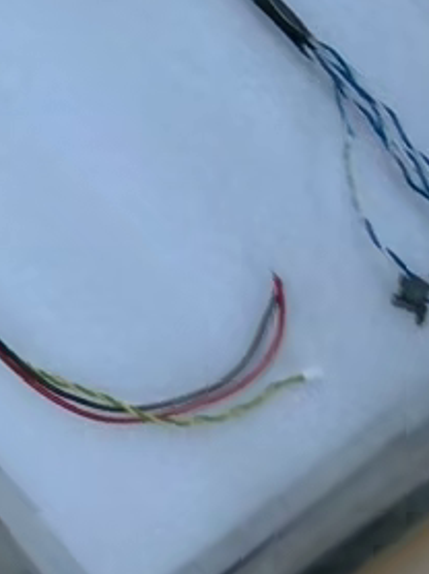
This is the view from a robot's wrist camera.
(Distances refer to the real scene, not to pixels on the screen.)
* **point-to-point distance the point at (205, 50)–the point at (291, 372):** 9.5 centimetres
* **measured depth of the point at (378, 281):** 24.4 centimetres
* **depth of the point at (419, 453):** 23.6 centimetres
* **estimated depth of the point at (291, 372):** 24.6 centimetres
* **camera depth of the point at (27, 393):** 24.8 centimetres
